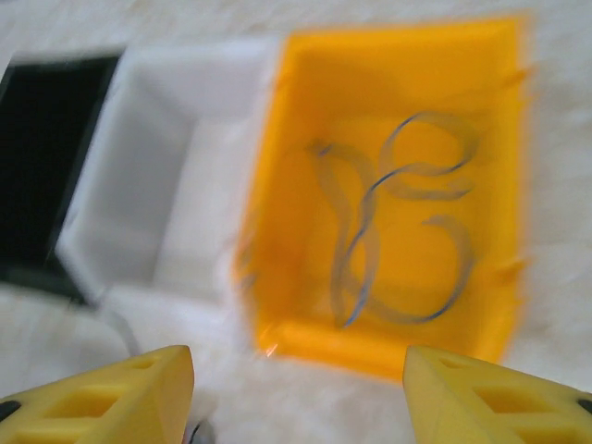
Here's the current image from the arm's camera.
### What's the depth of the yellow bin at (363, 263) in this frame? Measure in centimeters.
Around 23.2 centimeters

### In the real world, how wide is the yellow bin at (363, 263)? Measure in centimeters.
Around 11.9 centimeters

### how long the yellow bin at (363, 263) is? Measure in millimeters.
Around 177 millimeters

